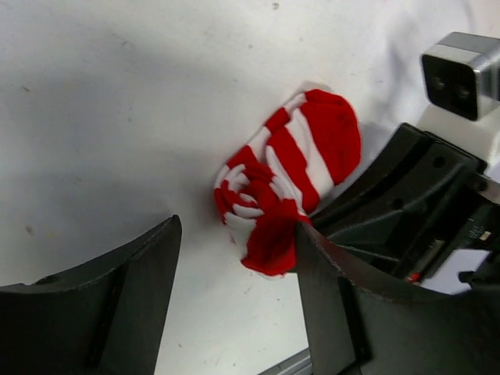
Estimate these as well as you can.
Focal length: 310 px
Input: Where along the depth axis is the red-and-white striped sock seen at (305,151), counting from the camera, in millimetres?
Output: ~178 millimetres
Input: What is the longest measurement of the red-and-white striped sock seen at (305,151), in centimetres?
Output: ~10.5 centimetres
